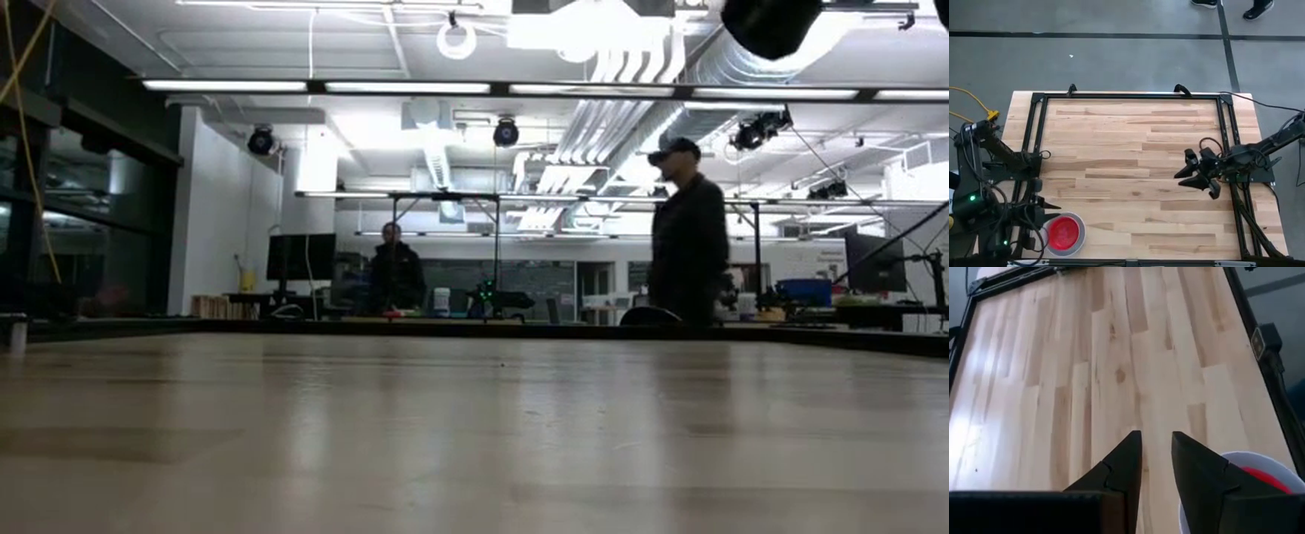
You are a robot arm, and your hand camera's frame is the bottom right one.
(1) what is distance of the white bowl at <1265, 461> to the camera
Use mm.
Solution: 304
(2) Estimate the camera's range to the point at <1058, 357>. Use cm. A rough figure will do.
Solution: 57
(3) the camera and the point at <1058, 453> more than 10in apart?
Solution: yes
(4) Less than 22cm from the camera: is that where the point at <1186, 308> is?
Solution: no
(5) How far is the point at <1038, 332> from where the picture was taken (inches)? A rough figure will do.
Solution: 25
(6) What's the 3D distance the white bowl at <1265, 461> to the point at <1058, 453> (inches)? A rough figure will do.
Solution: 14
